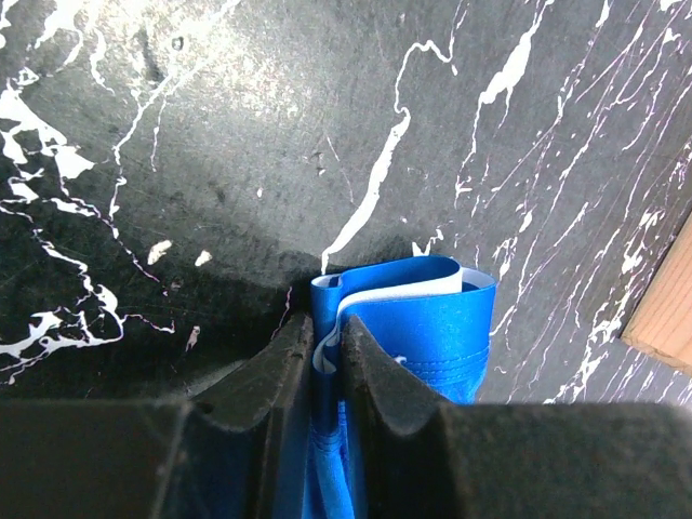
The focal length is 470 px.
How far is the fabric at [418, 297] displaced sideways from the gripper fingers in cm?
3.0 right
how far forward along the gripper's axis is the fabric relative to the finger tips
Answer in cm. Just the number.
0.5
